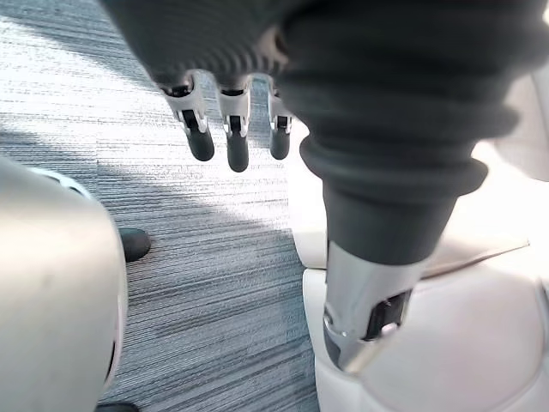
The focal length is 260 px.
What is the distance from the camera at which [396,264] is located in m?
0.066

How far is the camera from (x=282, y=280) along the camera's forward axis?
663 mm

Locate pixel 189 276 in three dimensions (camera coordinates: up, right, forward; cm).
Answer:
(-14.0, -20.2, 57.0)

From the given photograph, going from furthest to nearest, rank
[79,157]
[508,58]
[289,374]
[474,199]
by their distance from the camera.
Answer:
1. [289,374]
2. [79,157]
3. [474,199]
4. [508,58]

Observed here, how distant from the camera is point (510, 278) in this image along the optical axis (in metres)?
0.403

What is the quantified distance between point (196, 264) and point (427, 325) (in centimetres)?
45.4

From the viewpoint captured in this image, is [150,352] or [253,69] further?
[150,352]

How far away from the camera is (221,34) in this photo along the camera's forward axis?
5.7cm

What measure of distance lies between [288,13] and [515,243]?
0.537 metres

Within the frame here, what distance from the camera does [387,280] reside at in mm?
68

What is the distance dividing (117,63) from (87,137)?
181mm

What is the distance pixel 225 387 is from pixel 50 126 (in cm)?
64.8

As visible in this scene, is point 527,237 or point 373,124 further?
point 527,237

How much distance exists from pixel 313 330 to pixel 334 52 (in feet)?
2.093

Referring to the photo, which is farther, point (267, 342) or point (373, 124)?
point (267, 342)

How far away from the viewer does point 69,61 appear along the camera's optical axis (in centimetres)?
52.9

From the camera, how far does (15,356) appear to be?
120 millimetres

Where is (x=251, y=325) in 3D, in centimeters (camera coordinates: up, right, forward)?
(-26.8, -6.9, 61.5)

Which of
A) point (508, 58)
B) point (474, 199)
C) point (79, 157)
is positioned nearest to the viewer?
point (508, 58)

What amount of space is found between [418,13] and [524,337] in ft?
1.854

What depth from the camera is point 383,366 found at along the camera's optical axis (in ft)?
1.349

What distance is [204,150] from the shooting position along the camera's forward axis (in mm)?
169

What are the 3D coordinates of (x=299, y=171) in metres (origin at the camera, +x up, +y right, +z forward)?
(0.105, 0.048, 0.644)
